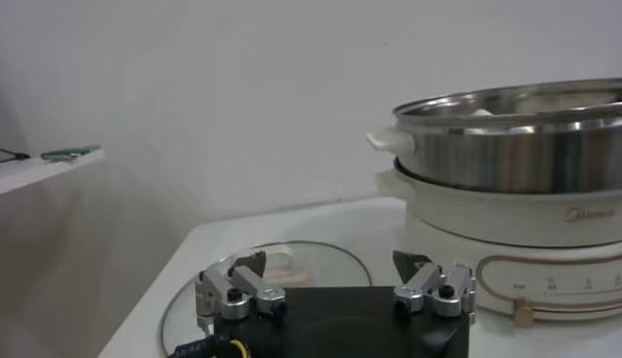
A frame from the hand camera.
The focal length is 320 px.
Work out how far the point at (x=126, y=67) is from the camera's viewpoint. Answer in inches. A rough figure will do. Just the number.
26
Which is more close to camera, the point at (x=600, y=326) or the cover at (x=321, y=261)?
point at (x=600, y=326)
Estimate the distance that separates the cover at (x=321, y=261) and the point at (x=329, y=138). Answer in inches. A rough figure will do. Just the number.
12
Looking at this photo, what's the depth of the point at (x=182, y=304) in inches? A rough figure will do. Just the number.
18
Which is closer to where the photo was taken from, the point at (x=502, y=175) or the point at (x=213, y=124)?
point at (x=502, y=175)
Tell me how far it is between the point at (x=182, y=304) and the point at (x=502, y=175). Answer in inches. A rough figure will do. Just the number.
17
Checking: how far is the point at (x=264, y=117) from my camera right now in inches? A rough figure will do. Just the number.
27
the point at (x=329, y=138) further than 20 in from cam
Return a boolean.
true
